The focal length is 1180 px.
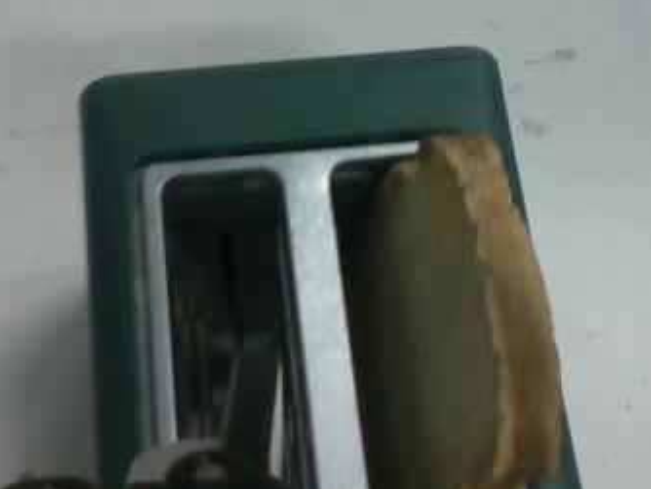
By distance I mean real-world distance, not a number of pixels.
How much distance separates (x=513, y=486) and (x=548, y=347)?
36 millimetres

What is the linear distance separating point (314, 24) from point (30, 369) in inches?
7.94

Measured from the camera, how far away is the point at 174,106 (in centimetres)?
34.7

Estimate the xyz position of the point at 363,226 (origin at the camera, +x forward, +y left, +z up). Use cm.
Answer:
(36.1, -1.2, 0.5)

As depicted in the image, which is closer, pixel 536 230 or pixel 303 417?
pixel 303 417

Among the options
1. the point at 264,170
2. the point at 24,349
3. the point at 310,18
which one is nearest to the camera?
the point at 264,170

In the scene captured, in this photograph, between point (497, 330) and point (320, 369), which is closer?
point (497, 330)

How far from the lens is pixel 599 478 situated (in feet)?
1.569

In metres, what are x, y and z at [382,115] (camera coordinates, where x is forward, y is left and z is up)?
(0.347, -0.017, 0.038)

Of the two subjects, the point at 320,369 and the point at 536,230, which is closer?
the point at 320,369

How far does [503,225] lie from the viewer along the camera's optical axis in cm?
27.9

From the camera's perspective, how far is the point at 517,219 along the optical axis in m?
0.282

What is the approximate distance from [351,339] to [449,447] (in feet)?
0.223

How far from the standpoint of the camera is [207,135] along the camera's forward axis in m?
0.343

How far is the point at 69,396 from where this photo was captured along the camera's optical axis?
1.579 ft

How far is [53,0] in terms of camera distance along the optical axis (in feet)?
1.789

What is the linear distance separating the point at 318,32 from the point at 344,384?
0.874 feet

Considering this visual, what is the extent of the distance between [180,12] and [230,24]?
24 mm

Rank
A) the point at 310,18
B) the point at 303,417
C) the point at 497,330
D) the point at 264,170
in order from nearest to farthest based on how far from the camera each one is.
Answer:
the point at 497,330
the point at 303,417
the point at 264,170
the point at 310,18

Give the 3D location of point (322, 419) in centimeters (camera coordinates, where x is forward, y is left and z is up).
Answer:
(31.2, 0.1, -4.6)

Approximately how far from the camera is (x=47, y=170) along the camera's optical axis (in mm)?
515

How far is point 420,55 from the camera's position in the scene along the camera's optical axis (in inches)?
14.06
